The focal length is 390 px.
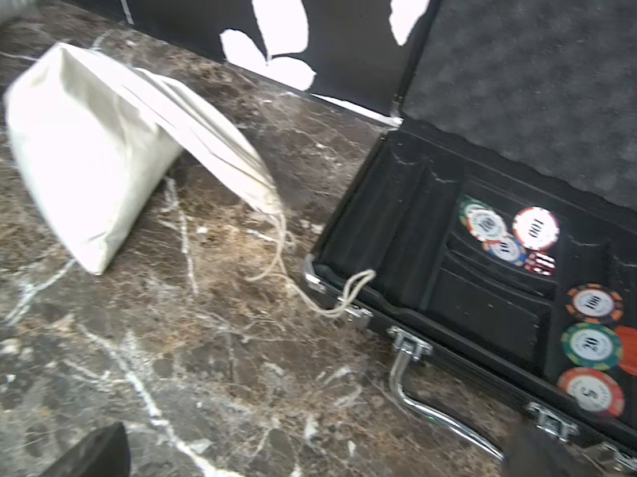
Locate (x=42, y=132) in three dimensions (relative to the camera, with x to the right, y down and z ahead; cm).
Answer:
(-20.0, -7.2, 27.3)

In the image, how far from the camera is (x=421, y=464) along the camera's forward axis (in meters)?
0.275

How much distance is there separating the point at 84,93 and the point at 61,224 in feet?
0.320

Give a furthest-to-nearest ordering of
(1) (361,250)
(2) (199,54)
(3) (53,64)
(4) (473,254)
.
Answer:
1. (2) (199,54)
2. (4) (473,254)
3. (1) (361,250)
4. (3) (53,64)

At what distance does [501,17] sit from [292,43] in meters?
0.252

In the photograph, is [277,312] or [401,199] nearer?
[277,312]

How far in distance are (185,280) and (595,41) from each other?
1.275 ft

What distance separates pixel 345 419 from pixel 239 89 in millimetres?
369

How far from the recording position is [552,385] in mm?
271

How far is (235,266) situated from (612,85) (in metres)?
0.355

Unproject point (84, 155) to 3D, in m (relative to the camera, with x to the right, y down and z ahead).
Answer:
(-0.170, -0.056, 0.275)

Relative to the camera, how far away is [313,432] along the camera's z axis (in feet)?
0.907

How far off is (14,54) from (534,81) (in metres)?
0.585

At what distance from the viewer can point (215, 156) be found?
0.875ft

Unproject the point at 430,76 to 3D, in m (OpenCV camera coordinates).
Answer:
(0.113, -0.153, 0.387)

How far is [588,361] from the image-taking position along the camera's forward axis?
1.021 ft

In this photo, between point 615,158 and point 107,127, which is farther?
point 615,158

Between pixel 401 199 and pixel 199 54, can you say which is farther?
pixel 199 54

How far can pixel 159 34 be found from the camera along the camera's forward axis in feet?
1.808

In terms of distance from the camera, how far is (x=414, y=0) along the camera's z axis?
39.7 cm

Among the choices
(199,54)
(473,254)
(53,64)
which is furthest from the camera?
(199,54)

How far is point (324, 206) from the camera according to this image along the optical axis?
0.389m

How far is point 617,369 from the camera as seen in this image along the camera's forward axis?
307 millimetres
